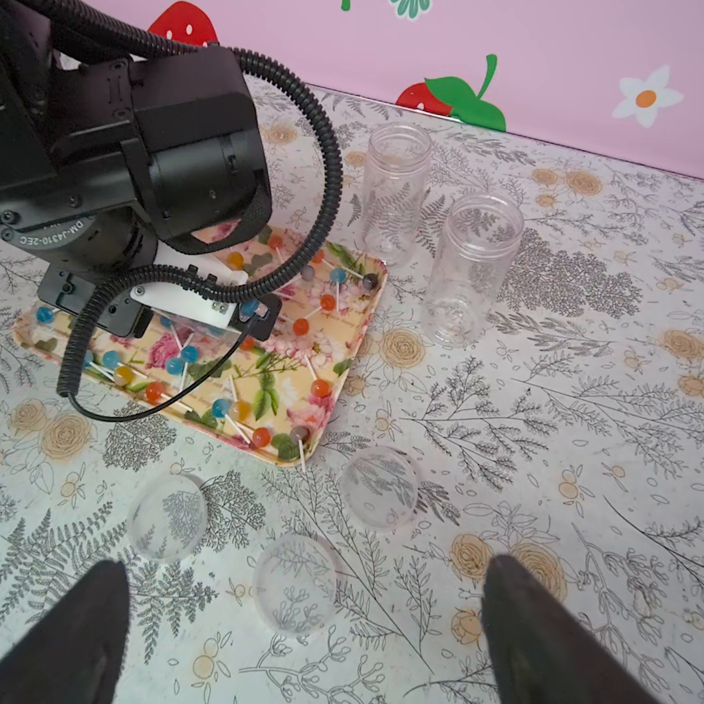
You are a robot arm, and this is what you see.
Operator: Is the strip of image to the left of the arm motor at (56,234) narrower than the strip to its right? Return JSON.
Robot: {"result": "yes"}
Operator: I want a half-size crop that includes the arm motor at (56,234). Which half do I discard, right or left? Return JSON.
Robot: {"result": "right"}
